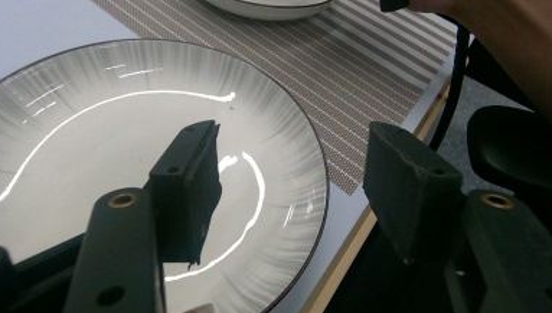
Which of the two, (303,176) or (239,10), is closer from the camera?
(303,176)

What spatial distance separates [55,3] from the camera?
0.26 metres

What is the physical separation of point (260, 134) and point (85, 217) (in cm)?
10.8

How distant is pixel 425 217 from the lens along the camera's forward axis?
7.8cm

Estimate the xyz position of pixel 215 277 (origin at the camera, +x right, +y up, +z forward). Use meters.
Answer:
(-0.029, -0.058, 0.151)

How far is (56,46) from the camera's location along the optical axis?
23.5 cm

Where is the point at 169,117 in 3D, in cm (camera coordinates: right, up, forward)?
(-7.0, 2.6, 20.4)

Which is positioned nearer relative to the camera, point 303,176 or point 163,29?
point 303,176

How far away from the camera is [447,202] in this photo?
77 millimetres

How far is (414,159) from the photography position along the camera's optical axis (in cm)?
8.3

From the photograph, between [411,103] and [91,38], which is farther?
[411,103]

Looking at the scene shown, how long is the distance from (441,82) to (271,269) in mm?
265

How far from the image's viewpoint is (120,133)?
0.623ft

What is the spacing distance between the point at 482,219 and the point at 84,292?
0.247 ft

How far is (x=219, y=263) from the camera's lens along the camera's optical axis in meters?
0.16

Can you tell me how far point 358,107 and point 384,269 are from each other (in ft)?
0.44

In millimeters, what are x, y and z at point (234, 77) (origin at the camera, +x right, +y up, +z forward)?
(-28, 54, 210)

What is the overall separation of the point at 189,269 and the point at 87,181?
0.08 metres

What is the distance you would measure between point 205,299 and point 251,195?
6.2 cm

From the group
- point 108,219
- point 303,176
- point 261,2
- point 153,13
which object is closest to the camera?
point 108,219

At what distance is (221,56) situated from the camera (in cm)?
20.9

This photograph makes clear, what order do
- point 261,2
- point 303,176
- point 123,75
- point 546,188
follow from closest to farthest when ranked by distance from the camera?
point 303,176, point 123,75, point 546,188, point 261,2

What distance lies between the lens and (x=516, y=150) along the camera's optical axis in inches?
10.09
